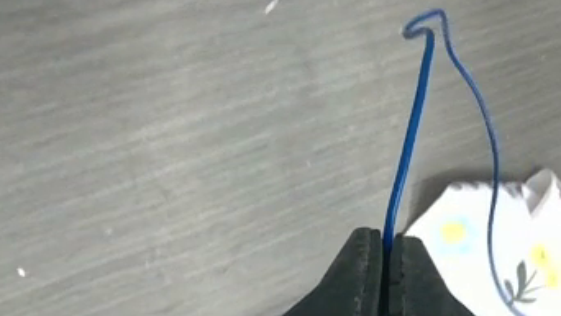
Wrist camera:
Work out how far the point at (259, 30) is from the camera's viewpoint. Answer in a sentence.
Judging by eye, the point at (259, 30) is 31.6 centimeters from the camera.
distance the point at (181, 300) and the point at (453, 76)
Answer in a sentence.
As the crow flies, the point at (181, 300) to the point at (453, 76) is 17.0 centimeters.
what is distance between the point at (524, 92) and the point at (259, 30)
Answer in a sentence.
The distance separating the point at (524, 92) and the point at (259, 30) is roughly 14.9 centimeters.
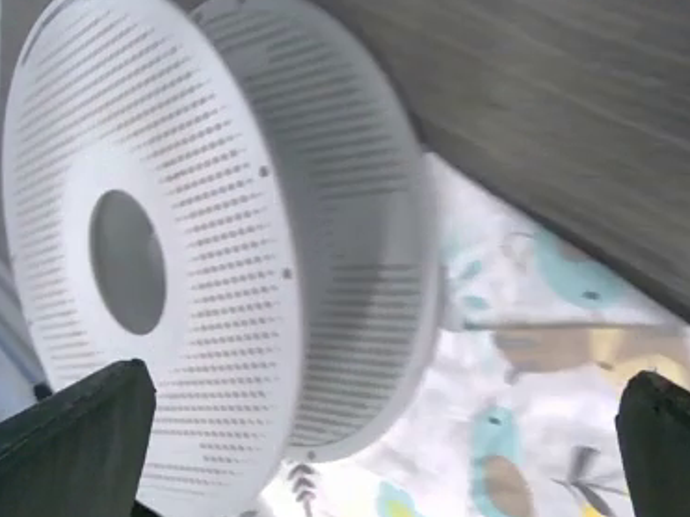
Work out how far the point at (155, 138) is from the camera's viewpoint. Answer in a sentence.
Judging by eye, the point at (155, 138) is 27.1 centimeters from the camera.
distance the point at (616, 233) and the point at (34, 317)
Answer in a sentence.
As the crow flies, the point at (616, 233) to the point at (34, 317) is 25.9 centimeters.
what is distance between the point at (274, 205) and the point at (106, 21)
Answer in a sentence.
The distance separating the point at (274, 205) and the point at (106, 21) is roughly 9.9 centimeters.
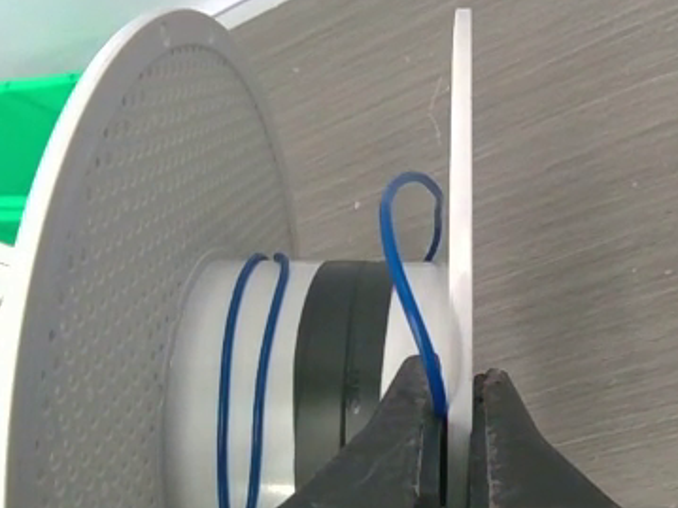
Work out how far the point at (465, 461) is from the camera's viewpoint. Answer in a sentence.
Judging by eye, the point at (465, 461) is 9.5 centimeters from the camera.
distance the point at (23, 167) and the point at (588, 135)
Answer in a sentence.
As the crow flies, the point at (23, 167) to the point at (588, 135) is 53.5 centimeters.
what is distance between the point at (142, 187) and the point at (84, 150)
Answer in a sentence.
The distance separating the point at (142, 187) and the point at (84, 150) is roughly 2.1 centimeters.
